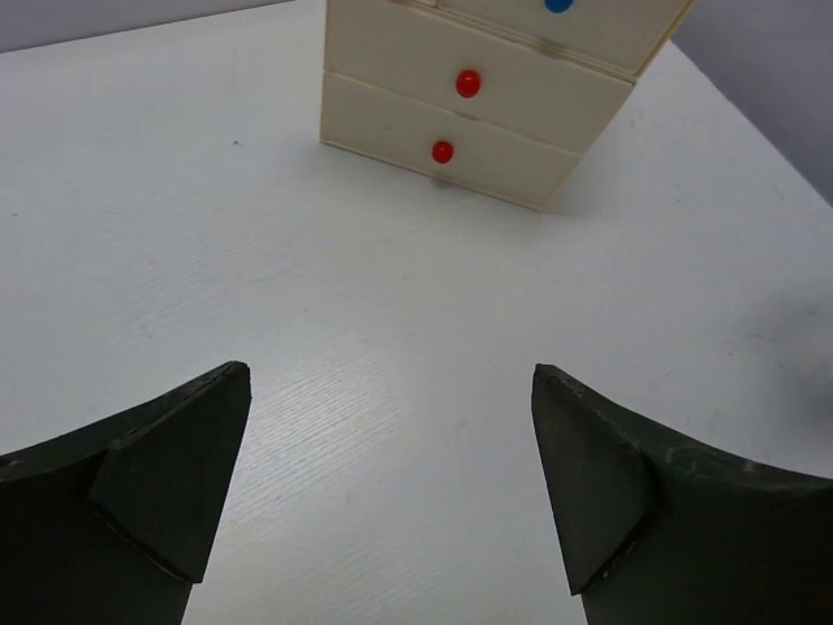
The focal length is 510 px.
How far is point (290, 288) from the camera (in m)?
0.420
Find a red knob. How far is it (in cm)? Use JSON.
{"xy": [470, 78], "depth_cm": 37.2}
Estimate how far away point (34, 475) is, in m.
0.067
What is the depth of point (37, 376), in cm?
35.5
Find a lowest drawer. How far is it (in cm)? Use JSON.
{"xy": [374, 123], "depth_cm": 44.0}
